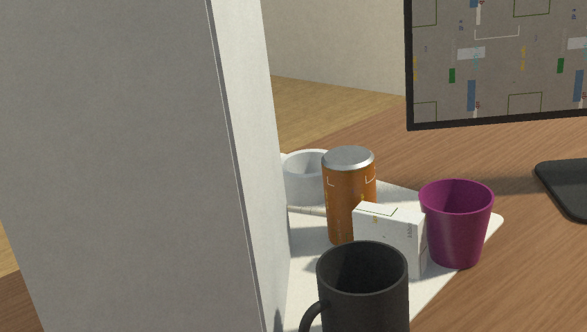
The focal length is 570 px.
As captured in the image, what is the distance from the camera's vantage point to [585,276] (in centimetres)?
64.3

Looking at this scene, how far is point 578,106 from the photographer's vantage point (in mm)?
744

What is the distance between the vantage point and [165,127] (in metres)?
0.422

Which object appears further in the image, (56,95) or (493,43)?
(493,43)

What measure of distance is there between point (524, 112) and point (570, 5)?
0.141 m

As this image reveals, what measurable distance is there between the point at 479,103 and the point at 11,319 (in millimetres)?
643

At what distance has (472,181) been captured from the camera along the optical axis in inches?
27.17

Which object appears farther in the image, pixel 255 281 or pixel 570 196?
pixel 570 196

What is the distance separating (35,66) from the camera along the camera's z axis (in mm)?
406

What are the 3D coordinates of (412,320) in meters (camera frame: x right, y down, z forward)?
(0.127, 0.165, 0.610)

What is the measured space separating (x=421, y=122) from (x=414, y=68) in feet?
0.250

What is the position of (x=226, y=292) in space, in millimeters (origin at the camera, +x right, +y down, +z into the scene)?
(-57, 108, 488)

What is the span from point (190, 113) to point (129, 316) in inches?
8.11

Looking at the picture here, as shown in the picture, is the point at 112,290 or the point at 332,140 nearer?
the point at 112,290

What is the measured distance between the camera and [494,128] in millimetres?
1024

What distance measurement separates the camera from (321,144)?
1044 millimetres

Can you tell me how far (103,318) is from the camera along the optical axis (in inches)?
20.01
